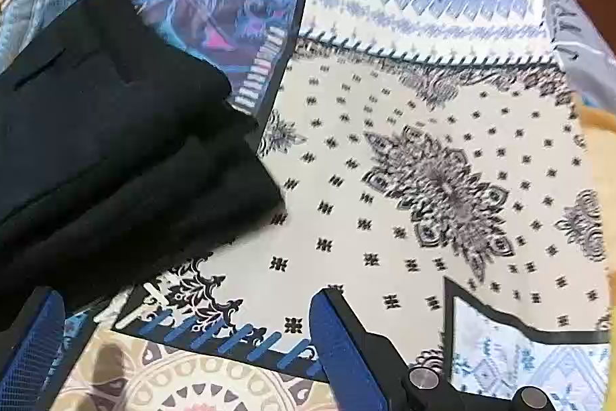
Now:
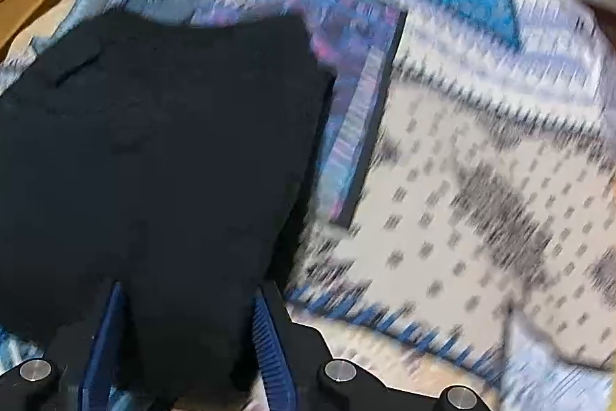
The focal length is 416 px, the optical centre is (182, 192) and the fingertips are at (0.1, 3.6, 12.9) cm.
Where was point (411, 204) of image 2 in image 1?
[311, 191]
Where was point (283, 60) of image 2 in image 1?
[144, 67]
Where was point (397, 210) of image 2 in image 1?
[292, 202]
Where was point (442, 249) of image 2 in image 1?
[354, 238]
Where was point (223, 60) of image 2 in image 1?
[92, 78]
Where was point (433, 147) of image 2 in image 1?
[342, 120]
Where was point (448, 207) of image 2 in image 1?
[360, 186]
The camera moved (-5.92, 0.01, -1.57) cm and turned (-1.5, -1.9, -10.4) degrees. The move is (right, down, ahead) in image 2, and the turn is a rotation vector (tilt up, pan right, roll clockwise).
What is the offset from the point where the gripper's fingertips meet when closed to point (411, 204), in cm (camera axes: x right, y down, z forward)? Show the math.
Match in image 1: (311, 191)
Lens distortion: too large to triangulate
Depth by eye ≈ 19.5 cm
Right of the camera ≈ 12.0 cm
Down from the camera ≈ 0.6 cm
From the fingertips = (right, down, depth) − fingertips = (12.0, 0.6, 19.5) − (0.1, 3.6, 12.9) = (11.9, -3.0, 6.6) cm
Between the fingers? no
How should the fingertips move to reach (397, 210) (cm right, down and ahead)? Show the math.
Match in image 1: (292, 202)
Lens distortion: too large to triangulate
Depth by eye ≈ 19.1 cm
Right of the camera ≈ 11.0 cm
Down from the camera ≈ 0.9 cm
From the fingertips = (right, down, depth) − fingertips = (11.0, 0.9, 19.1) − (0.1, 3.6, 12.9) = (10.9, -2.7, 6.2) cm
Between the fingers? no
